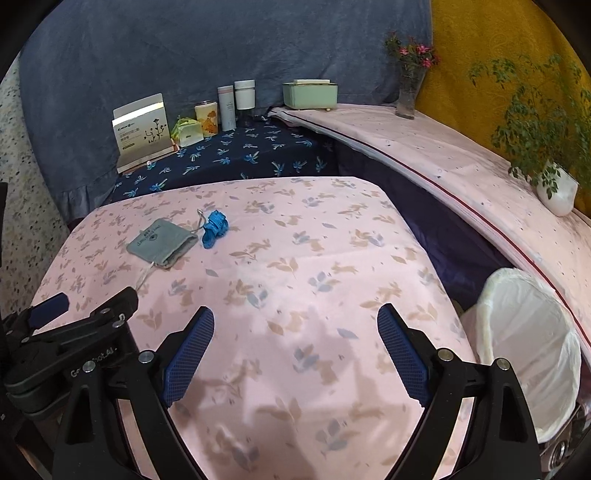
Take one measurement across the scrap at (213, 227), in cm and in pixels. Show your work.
Actual span ≈ 4.9 cm
Opposite edges: (202, 244), (224, 214)
Span in pixels = √((224 - 202)² + (244 - 214)²) = 37 px
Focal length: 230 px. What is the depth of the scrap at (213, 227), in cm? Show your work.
Depth = focal length · actual span / span in pixels = 230 · 4.9 / 37 = 30.5 cm
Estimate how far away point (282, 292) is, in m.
0.233
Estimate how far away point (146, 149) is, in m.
0.610
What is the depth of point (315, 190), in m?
0.378
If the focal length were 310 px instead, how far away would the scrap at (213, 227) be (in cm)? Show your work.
Depth = focal length · actual span / span in pixels = 310 · 4.9 / 37 = 41.1 cm
